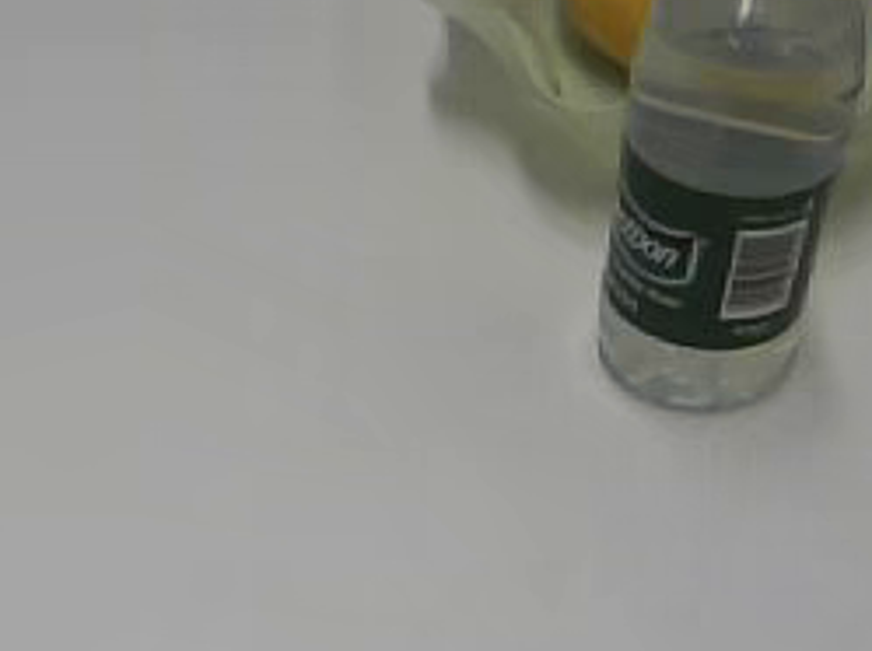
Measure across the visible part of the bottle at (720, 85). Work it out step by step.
Real size ≈ 5.7 cm
Endpoints: (630, 74), (856, 103)
Size in pixels = √((856 − 630)² + (103 − 74)²) = 228 px
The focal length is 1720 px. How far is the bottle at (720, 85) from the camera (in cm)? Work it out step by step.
Distance = focal length × real size / size in pixels = 1720 × 5.7 / 228 = 43.0 cm
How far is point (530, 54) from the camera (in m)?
0.549
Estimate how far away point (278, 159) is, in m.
0.579
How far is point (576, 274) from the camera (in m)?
0.540
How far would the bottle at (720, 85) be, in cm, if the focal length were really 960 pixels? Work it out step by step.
Distance = focal length × real size / size in pixels = 960 × 5.7 / 228 = 24.0 cm
